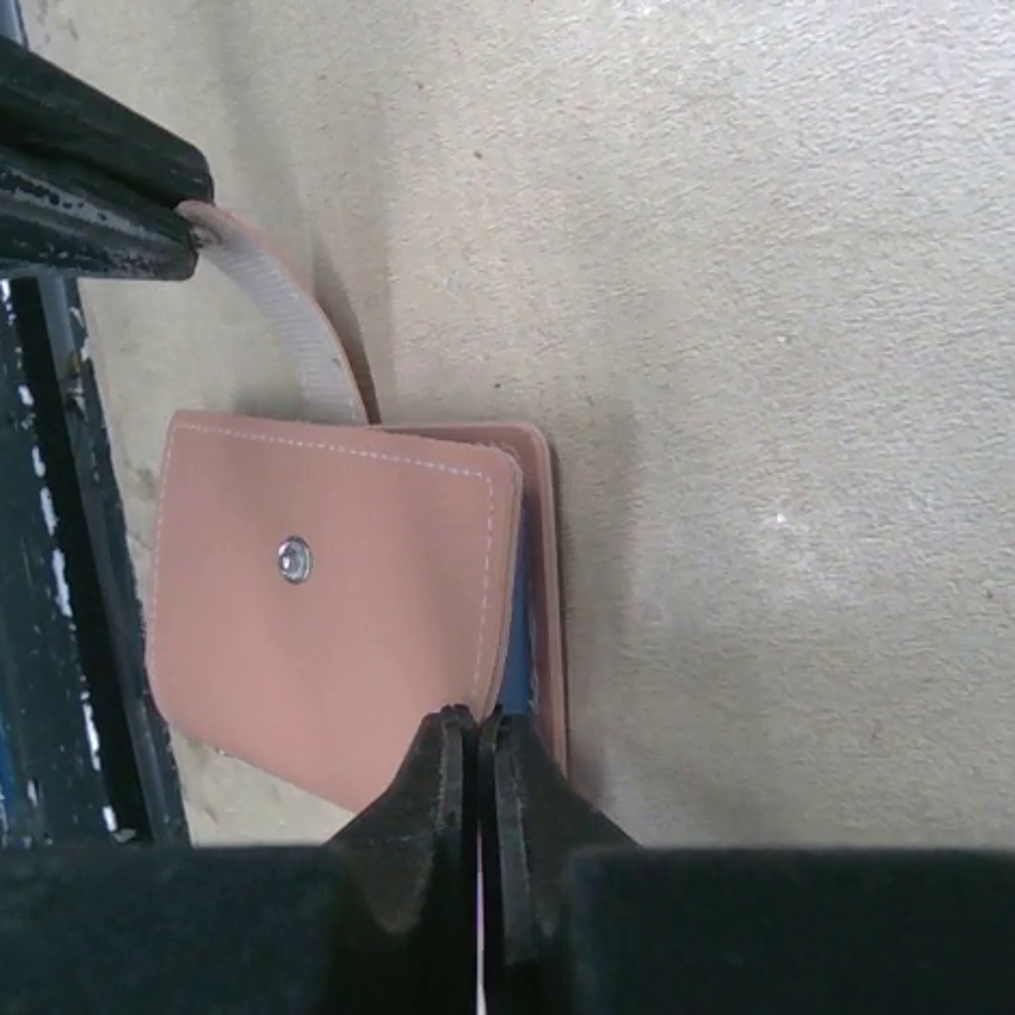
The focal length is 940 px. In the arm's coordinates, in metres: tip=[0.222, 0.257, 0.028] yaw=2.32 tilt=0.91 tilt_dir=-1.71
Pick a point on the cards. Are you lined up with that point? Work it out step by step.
Cards: pixel (517, 648)
Where the gripper would land if lowered vertically: (566, 724)
Offset right in the picture ≈ 0.001 m
Offset up in the picture ≈ 0.016 m
Picture right, in the arm's axes = (cos(yaw), sin(yaw)) = (cos(2.32), sin(2.32)) = (-0.681, 0.732)
Picture up, in the arm's axes = (-sin(yaw), cos(yaw)) = (-0.732, -0.681)
Move = offset right × picture right + offset up × picture up = 0.001 × (-0.681, 0.732) + 0.016 × (-0.732, -0.681) = (-0.012, -0.010) m
New position = tip + move = (0.222, 0.257) + (-0.012, -0.010) = (0.210, 0.247) m
Length of the move = √((-0.012)² + (-0.010)²) = 0.016 m
Lined up (within 0.02 m)? 0.016 < 0.02, so yes
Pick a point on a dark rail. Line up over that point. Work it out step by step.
Dark rail: pixel (29, 540)
Where the gripper would land if lowered vertically: (566, 724)
Offset right in the picture ≈ -0.195 m
Offset up in the picture ≈ 0.022 m
Picture right, in the arm's axes = (cos(yaw), sin(yaw)) = (cos(2.32), sin(2.32)) = (-0.681, 0.732)
Picture up, in the arm's axes = (-sin(yaw), cos(yaw)) = (-0.732, -0.681)
Move = offset right × picture right + offset up × picture up = -0.195 × (-0.681, 0.732) + 0.022 × (-0.732, -0.681) = (0.117, -0.158) m
New position = tip + move = (0.222, 0.257) + (0.117, -0.158) = (0.339, 0.099) m
Length of the move = √(0.117² + (-0.158)²) = 0.197 m
Lined up before moving (within 0.02 m)? 0.197 ≥ 0.02, so no
